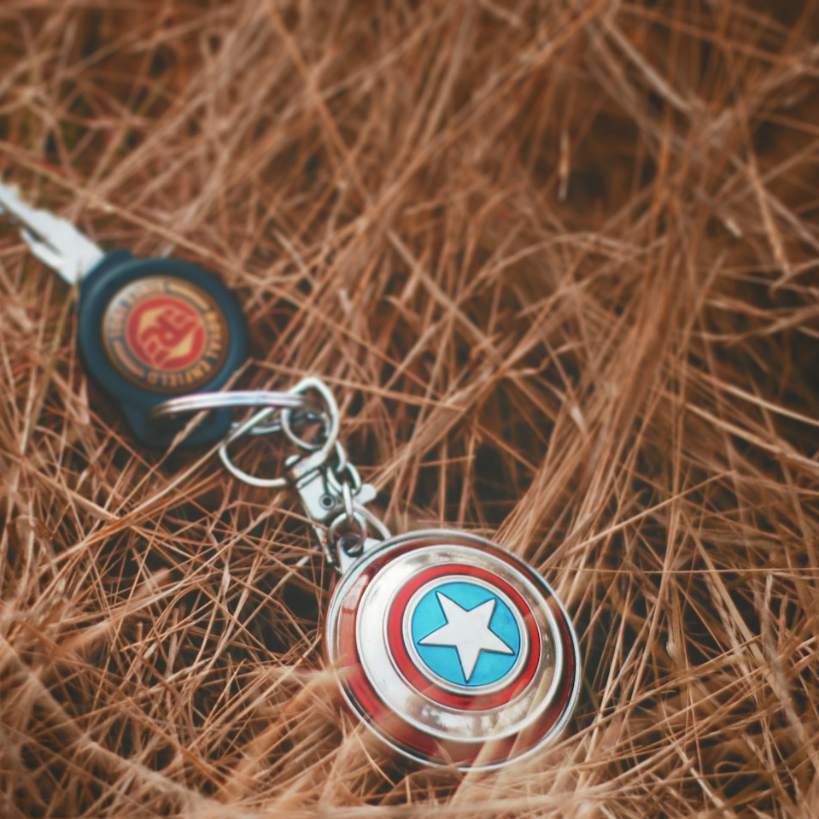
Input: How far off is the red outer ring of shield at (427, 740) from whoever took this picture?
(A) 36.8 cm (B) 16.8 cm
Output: B
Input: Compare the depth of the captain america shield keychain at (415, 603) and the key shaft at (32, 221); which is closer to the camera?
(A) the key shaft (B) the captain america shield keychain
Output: B
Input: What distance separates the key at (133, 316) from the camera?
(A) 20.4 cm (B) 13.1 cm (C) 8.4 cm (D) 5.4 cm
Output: A
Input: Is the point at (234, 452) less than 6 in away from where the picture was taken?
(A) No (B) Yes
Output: A
